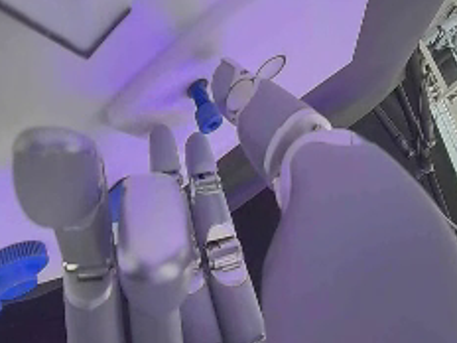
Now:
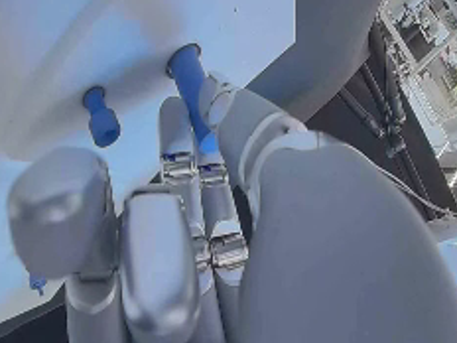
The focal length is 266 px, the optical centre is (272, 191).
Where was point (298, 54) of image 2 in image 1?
[350, 72]
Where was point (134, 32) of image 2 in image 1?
[240, 40]
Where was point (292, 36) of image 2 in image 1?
[351, 55]
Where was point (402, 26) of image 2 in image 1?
[435, 48]
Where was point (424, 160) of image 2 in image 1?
[449, 185]
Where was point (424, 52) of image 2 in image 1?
[455, 77]
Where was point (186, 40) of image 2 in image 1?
[274, 52]
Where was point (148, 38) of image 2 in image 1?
[248, 46]
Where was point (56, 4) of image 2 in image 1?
[190, 4]
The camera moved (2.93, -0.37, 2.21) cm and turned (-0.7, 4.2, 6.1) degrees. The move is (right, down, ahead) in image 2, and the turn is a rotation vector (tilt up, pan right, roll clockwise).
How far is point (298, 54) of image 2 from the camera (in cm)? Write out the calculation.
In image 1: (350, 72)
Lens distortion: too large to triangulate
Estimated depth ≈ 26.8 cm
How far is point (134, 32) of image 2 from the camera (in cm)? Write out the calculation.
In image 1: (240, 40)
Lens distortion: too large to triangulate
Estimated depth ≈ 10.0 cm
